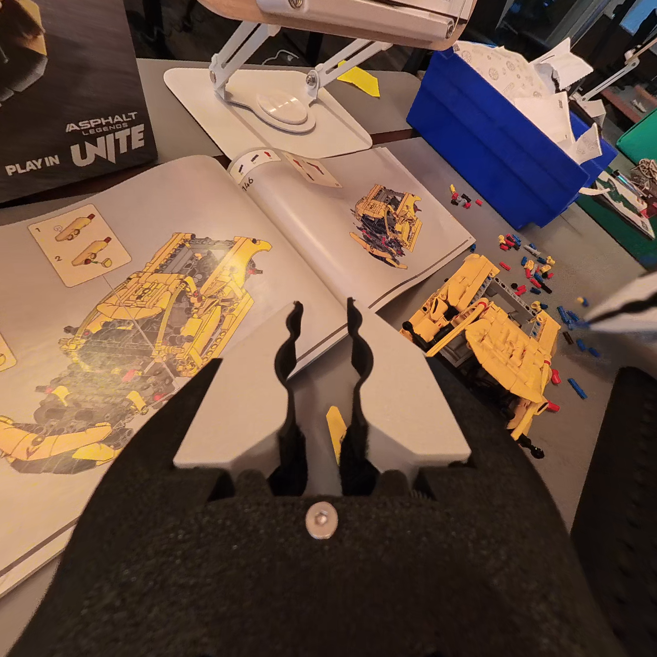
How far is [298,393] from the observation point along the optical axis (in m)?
0.202

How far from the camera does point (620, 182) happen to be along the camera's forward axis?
75.8cm

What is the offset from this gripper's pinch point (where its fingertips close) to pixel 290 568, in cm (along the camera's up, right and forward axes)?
(-5.3, -0.6, -10.9)

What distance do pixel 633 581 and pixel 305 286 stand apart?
327 mm

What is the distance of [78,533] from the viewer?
0.052 metres

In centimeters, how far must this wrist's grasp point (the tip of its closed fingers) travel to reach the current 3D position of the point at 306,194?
15.1

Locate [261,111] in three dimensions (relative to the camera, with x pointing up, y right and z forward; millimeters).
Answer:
(254, -78, 322)

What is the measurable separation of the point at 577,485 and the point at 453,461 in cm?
29.7

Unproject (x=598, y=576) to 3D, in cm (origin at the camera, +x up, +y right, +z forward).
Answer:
(-18.1, 19.7, 20.1)

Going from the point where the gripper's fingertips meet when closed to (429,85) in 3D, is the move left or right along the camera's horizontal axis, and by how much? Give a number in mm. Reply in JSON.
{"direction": "right", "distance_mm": 152}

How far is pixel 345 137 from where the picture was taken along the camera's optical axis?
0.372 metres

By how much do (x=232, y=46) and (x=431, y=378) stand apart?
1.147 ft

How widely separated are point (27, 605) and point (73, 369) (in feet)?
0.348

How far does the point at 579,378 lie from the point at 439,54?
0.468m

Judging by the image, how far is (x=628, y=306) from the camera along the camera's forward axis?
28.5 centimetres

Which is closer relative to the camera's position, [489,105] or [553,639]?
[553,639]

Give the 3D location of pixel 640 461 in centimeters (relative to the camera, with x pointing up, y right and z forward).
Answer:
(-12.8, 30.0, 26.5)

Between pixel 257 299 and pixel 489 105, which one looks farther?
pixel 489 105

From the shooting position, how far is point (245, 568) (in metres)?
0.044

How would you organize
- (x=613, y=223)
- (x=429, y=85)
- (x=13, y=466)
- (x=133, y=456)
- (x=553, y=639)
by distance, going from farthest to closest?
(x=613, y=223), (x=429, y=85), (x=13, y=466), (x=133, y=456), (x=553, y=639)

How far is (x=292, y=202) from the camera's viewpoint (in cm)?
24.5

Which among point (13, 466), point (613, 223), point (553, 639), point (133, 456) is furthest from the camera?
point (613, 223)

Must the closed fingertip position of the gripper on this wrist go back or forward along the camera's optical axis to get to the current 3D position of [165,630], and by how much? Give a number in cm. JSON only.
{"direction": "back", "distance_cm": 11.4}

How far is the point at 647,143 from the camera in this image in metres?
0.904

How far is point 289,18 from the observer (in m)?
0.191

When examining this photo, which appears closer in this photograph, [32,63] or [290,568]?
[290,568]

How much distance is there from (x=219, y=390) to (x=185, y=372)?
11.3 cm
